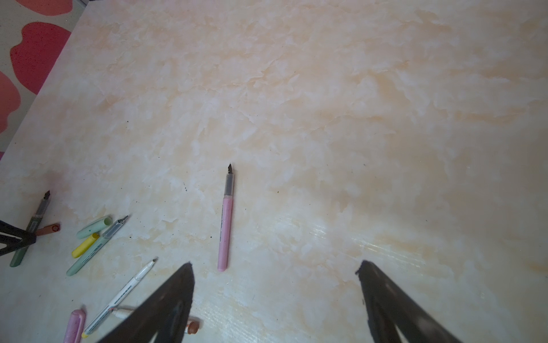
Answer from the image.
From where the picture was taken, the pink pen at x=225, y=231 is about 24 cm away.
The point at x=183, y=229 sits 26 cm from the camera.
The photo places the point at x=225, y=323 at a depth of 22 cm.
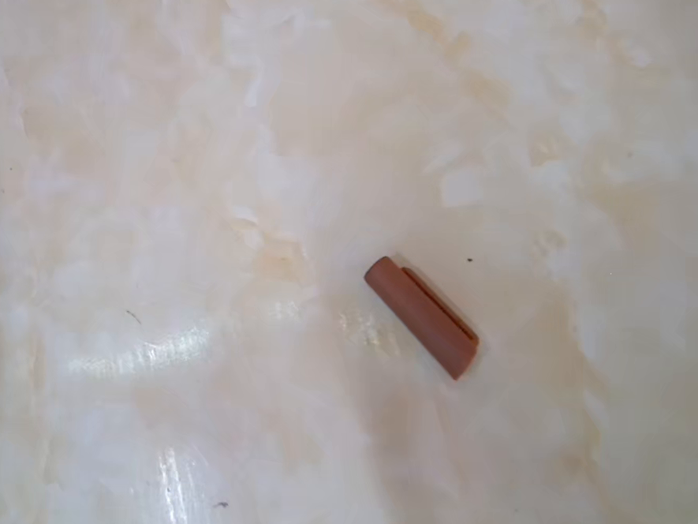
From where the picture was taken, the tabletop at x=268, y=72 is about 22 cm away.
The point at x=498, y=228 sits 19 cm from the camera.
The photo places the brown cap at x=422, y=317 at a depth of 18 cm.
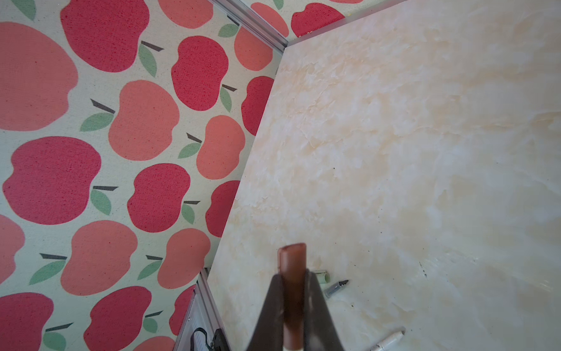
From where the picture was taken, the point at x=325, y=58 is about 46 cm away.
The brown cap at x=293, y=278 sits 9 cm from the camera.
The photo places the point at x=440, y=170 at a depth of 24 cm.
